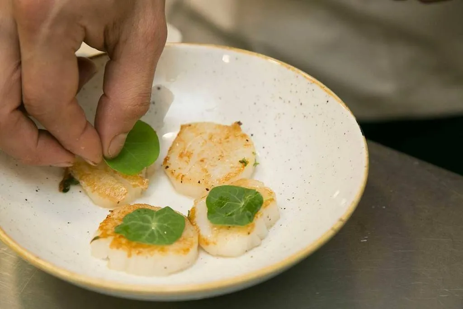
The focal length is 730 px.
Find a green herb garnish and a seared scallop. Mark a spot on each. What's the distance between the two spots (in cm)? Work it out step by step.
Green herb garnish: pixel (152, 226), depth: about 33.2 cm
Seared scallop: pixel (141, 251), depth: about 32.1 cm
Offset across the image: about 1.0 cm
Depth offset = 33.2 - 32.1 = 1.1 cm
Distance = sqrt(offset across the image^2 + depth offset^2) = sqrt(1.0^2 + 1.1^2) = 1.5 cm
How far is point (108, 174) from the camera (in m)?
0.382
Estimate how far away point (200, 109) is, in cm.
43.9
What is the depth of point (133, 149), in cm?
39.0
